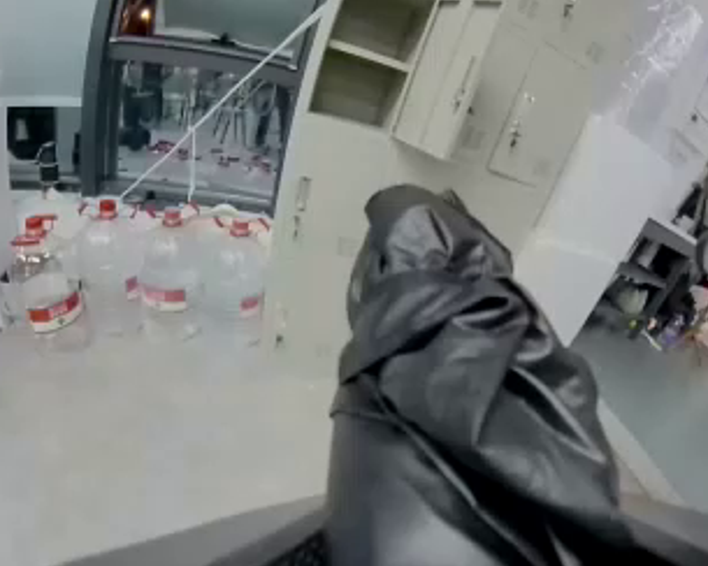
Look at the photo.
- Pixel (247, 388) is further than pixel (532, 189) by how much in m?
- 0.17 meters
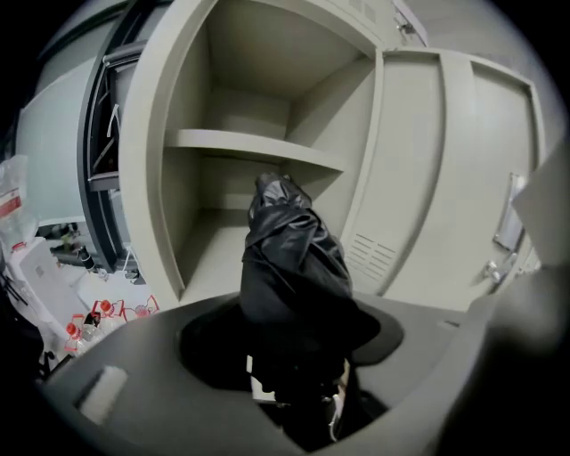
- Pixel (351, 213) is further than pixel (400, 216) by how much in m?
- 0.05 meters
